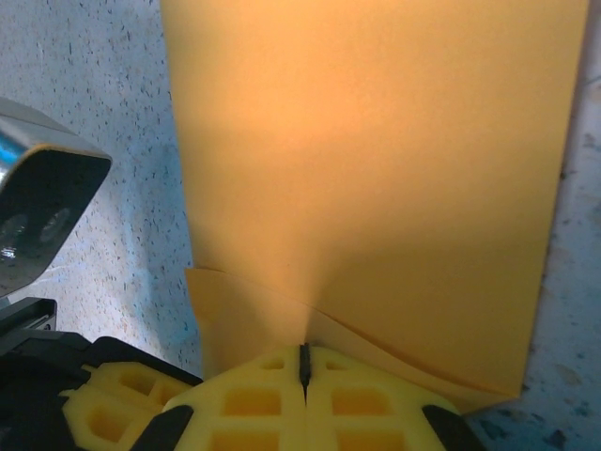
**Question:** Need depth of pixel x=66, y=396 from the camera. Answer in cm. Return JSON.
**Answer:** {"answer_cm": 9.0}

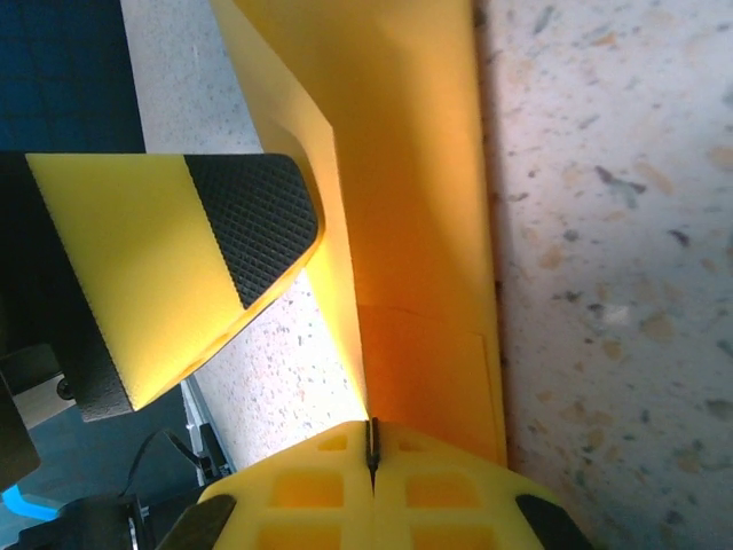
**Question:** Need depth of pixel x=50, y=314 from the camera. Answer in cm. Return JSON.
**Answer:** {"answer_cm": 9.2}

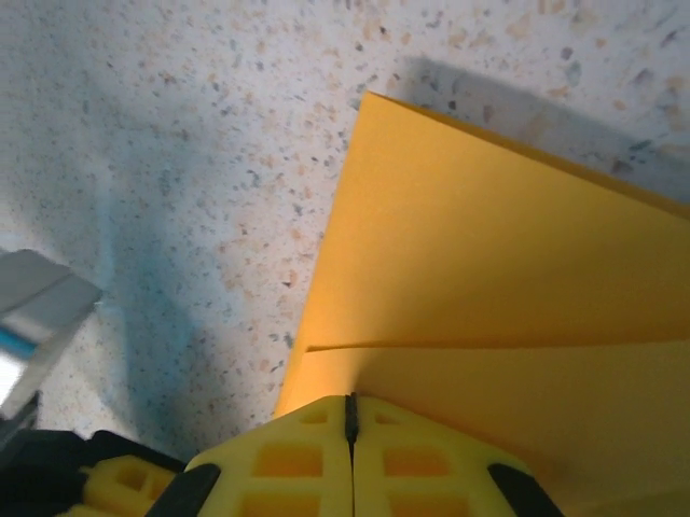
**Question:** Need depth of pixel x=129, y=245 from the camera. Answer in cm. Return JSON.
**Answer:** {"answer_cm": 16.5}

